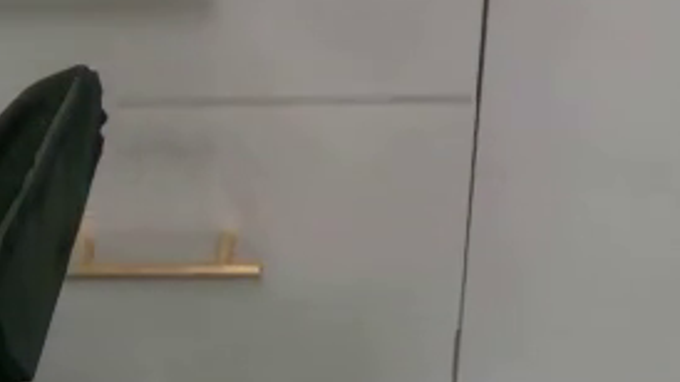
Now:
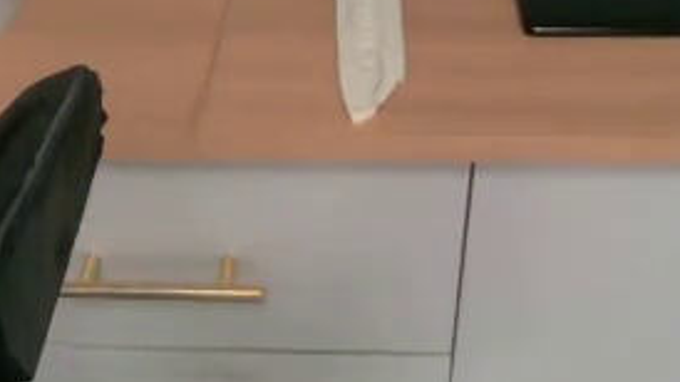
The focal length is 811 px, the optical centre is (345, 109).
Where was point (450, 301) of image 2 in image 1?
[470, 5]
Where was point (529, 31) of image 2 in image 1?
out of view
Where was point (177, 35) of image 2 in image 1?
out of view
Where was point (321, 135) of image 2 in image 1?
out of view
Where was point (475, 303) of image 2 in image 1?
[506, 9]
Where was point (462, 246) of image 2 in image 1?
out of view
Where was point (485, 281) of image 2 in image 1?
out of view
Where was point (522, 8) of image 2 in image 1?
out of view
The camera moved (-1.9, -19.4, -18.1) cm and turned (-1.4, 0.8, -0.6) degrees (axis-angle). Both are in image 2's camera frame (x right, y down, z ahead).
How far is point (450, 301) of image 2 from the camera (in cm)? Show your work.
Match in image 1: (470, 5)
Lens distortion: small
Without the rotation = (470, 5) rotated by (1.4, -0.8, 0.6) degrees = (460, -14)
Parallax in y = -14 − 301 = -315 px
Pixels from centre = -14 − 109 = -123 px
Depth = (focal length × move down − pixels from centre × move ahead) / parallax = (811 × (-19.4) − (-123) × (-18.1)) / (-315) = (-15733.4 − 2226.3) / (-315) = -17959.7 / (-315) = 57.0 cm
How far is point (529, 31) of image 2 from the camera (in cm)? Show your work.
Match in image 1: out of view, so can't triangulate
Depth ≈ 50.6 cm
